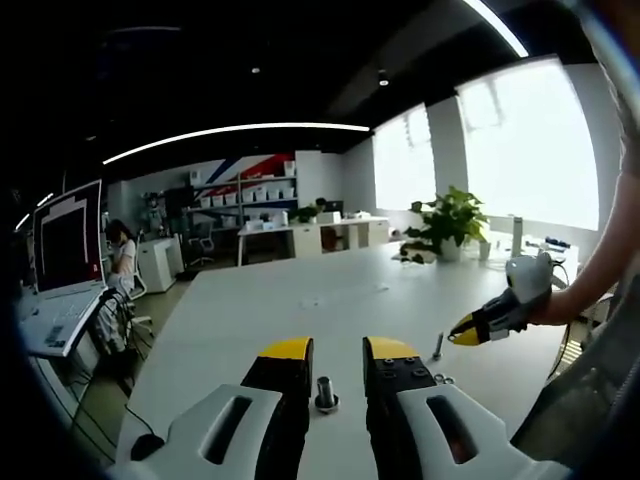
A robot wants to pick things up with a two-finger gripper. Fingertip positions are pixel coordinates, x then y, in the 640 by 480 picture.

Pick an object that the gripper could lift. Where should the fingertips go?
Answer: [[311, 395], [340, 394]]

